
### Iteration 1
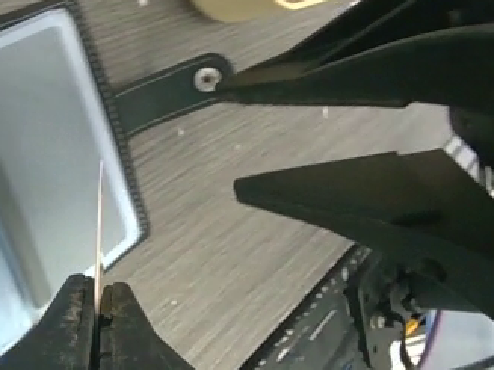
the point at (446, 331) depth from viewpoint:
0.631 m
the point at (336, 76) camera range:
0.203 m
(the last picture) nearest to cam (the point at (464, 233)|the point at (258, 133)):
The point at (464, 233)
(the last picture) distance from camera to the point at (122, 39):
0.269 m

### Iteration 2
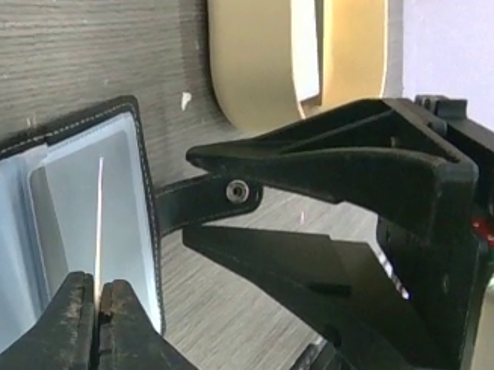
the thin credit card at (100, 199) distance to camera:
0.215 m
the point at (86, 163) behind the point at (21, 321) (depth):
0.028 m

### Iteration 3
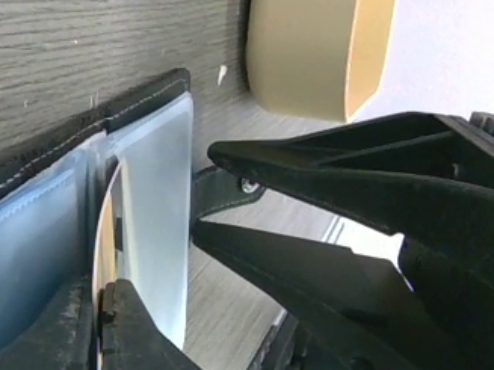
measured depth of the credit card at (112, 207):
0.157 m

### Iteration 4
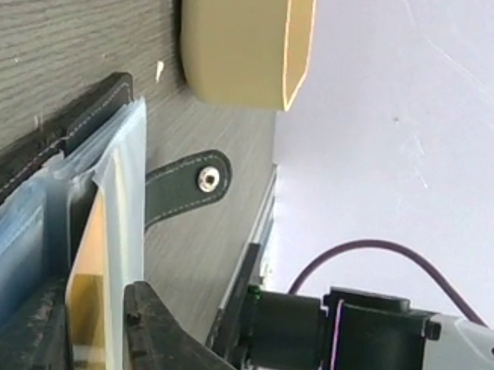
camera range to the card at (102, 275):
0.153 m
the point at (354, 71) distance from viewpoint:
0.768 m
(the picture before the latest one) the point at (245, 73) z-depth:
0.291 m
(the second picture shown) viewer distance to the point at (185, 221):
0.281 m
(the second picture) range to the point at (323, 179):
0.223 m
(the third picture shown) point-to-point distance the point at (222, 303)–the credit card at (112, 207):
0.171 m
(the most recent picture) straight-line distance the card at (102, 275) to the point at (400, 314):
0.373 m
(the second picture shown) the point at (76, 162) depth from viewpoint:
0.203 m
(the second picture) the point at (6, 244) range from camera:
0.173 m
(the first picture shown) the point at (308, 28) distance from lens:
0.421 m
